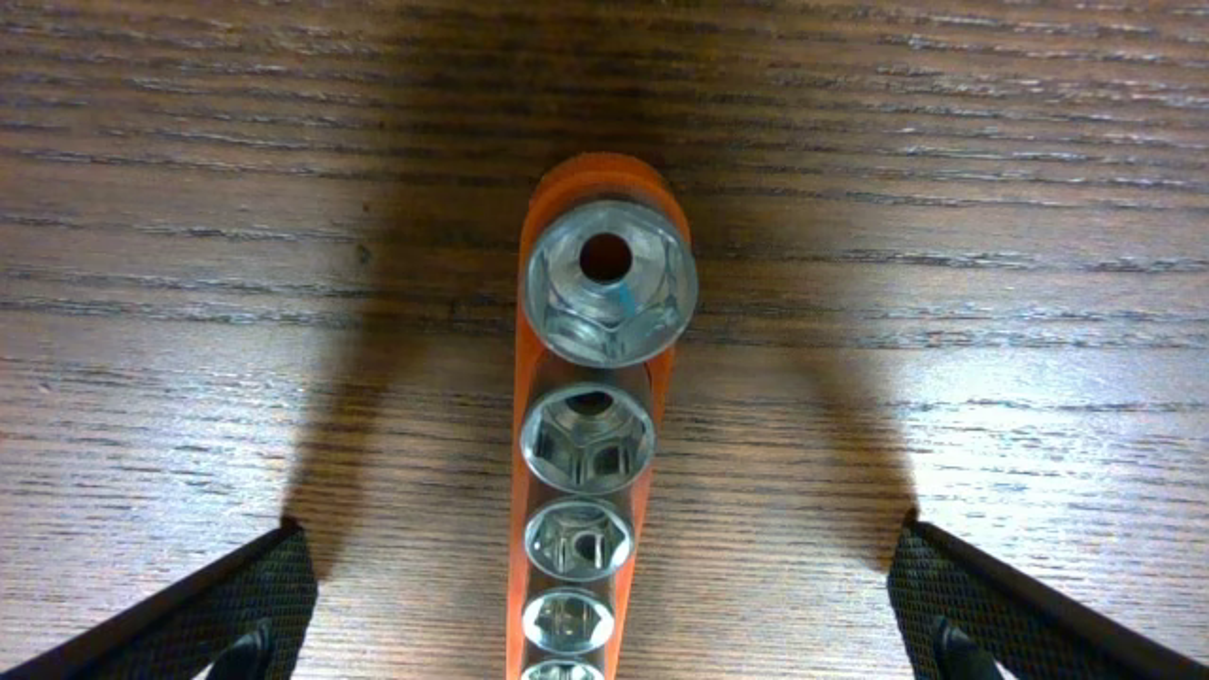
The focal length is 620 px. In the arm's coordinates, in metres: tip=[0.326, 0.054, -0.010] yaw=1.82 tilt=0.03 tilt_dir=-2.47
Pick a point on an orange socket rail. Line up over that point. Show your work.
Orange socket rail: at (597, 176)
Where the gripper would land: (600, 558)
Gap right in the image ~ 0.000 m
Gap up in the image ~ 0.060 m
Image right, in the arm's axes = (cos(yaw), sin(yaw)) = (cos(1.82), sin(1.82)) = (-0.247, 0.969)
Image up, in the arm's axes = (-sin(yaw), cos(yaw)) = (-0.969, -0.247)
Move = gap right * image right + gap up * image up = 0.000 * (-0.247, 0.969) + 0.060 * (-0.969, -0.247) = (-0.058, -0.015) m
New position = tip + move = (0.326, 0.054) + (-0.058, -0.015) = (0.268, 0.039) m
Distance to move = sqrt((-0.058)**2 + (-0.015)**2) = 0.060 m
Lined up already (within 0.02 m)? 0.060 >= 0.02, so no
